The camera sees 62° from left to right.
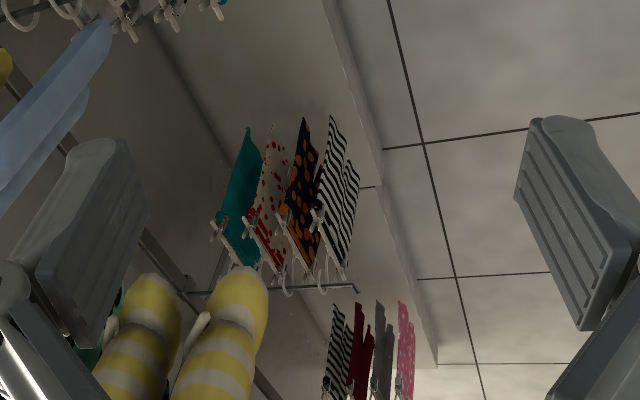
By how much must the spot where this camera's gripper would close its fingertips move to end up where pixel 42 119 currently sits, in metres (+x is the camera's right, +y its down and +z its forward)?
(-0.134, -0.030, 0.118)

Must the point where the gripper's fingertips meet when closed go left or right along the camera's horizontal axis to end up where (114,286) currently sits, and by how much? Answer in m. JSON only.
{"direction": "left", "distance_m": 0.048}

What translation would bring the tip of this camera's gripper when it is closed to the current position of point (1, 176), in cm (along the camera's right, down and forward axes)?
(-14.3, -0.2, 10.1)

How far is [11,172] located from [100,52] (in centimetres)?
8.8

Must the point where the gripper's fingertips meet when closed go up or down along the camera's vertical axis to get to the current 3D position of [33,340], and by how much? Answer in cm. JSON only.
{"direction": "down", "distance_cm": 3.1}

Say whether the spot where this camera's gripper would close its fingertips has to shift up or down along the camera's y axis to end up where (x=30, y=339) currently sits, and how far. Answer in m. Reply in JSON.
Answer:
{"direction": "down", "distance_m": 0.031}

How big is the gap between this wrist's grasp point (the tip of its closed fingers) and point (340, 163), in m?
0.923

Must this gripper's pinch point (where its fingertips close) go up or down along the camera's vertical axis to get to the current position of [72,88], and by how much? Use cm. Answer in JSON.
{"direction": "up", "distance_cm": 4.9}

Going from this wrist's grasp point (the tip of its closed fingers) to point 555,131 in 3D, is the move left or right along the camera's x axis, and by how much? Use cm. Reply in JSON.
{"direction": "right", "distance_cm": 5.0}

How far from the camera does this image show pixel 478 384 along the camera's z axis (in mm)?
2199

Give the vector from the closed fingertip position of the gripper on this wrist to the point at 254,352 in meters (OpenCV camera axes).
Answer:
(-0.052, 0.125, 0.271)

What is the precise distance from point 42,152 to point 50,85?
4.9 cm

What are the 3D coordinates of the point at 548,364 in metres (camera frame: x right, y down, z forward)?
(0.855, 0.616, 2.001)

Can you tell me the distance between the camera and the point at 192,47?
1.133 meters

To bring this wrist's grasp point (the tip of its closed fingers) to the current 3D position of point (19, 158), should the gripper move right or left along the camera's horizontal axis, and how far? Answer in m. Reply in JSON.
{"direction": "left", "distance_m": 0.140}

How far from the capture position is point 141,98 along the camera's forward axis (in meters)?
1.047

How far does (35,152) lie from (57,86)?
0.144ft

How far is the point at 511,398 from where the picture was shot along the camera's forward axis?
2.240 metres

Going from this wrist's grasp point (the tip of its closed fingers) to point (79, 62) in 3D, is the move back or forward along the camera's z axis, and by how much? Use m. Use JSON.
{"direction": "forward", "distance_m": 0.143}

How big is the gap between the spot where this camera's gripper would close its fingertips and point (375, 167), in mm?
1168
